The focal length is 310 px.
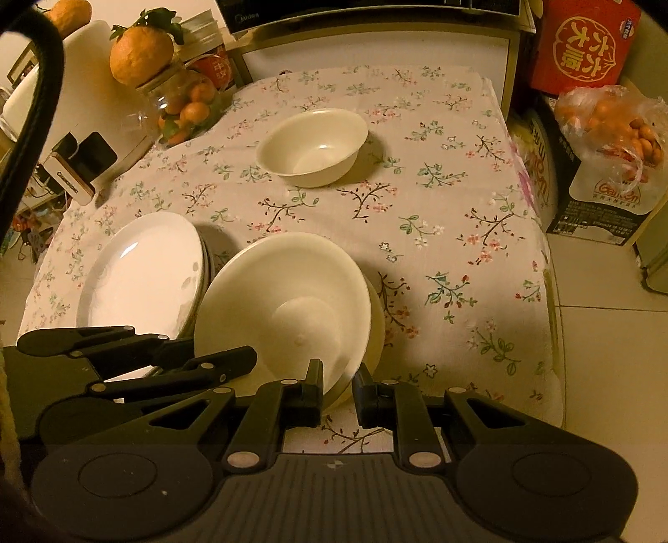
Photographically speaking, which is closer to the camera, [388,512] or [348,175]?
[388,512]

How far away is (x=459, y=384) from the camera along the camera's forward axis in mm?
203

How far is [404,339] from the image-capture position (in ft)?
0.742

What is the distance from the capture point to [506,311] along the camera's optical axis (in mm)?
219

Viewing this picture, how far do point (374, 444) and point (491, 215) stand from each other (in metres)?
0.221

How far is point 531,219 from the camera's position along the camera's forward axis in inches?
9.84

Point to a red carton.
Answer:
[584, 46]

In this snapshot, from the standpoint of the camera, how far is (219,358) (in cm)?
15.7

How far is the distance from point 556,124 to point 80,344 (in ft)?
2.444

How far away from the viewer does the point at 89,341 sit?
0.458 feet

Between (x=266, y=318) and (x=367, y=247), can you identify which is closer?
(x=266, y=318)

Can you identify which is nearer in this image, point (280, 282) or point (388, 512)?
point (388, 512)

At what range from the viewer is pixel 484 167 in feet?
0.927

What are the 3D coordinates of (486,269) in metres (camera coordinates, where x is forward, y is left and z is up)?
(0.237, -0.125, 0.021)

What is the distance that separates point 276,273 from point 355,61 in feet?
1.528

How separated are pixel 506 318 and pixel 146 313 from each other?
32.3cm

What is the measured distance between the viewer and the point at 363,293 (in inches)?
5.64

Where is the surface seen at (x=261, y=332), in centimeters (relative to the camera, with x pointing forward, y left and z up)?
(19.5, 4.9, -2.5)

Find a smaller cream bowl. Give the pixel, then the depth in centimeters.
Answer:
[313, 146], 33.0 centimeters
